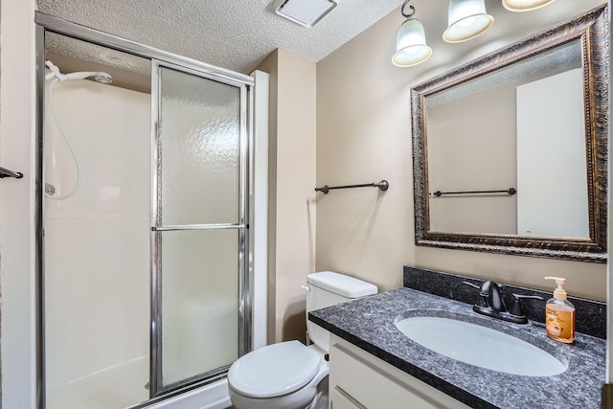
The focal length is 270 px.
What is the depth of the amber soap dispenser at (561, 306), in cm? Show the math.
Endpoints: (559, 277), (560, 342)
Physical span ≈ 18.7 cm
Span in pixels = √((560 − 559)² + (342 − 277)²) = 65 px
Distance from the camera = focal length × physical span / span in pixels = 270 × 18.7 / 65 = 77.7 cm
